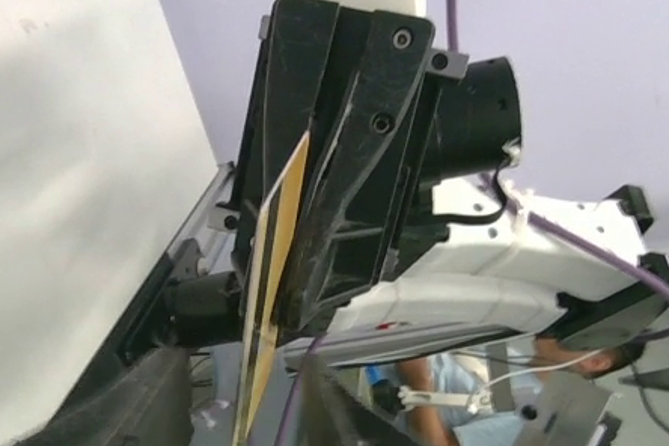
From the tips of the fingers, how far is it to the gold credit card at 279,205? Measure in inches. 1.9
